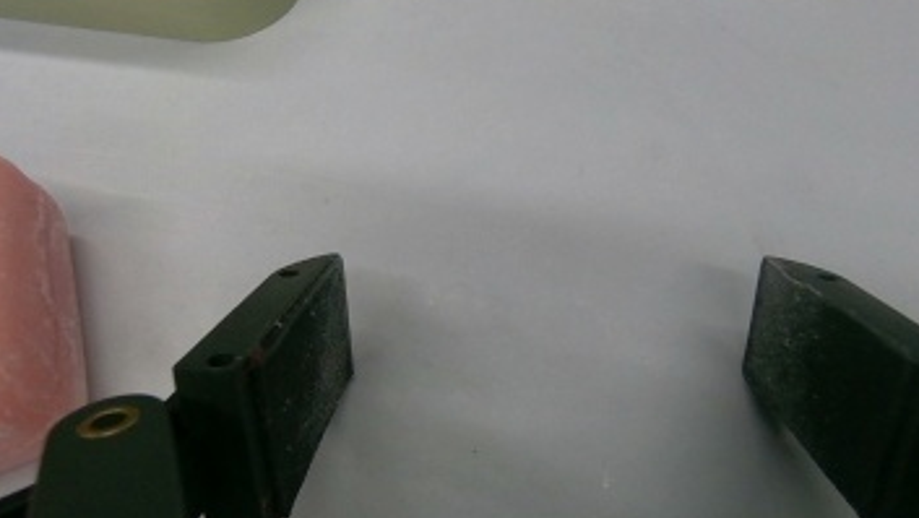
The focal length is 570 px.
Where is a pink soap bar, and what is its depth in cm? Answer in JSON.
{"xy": [16, 357], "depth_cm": 8.1}
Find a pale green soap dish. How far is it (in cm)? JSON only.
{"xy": [204, 1], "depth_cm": 13.3}
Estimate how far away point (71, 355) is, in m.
0.093
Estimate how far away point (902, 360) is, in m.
0.063
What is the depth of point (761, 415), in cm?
10.1
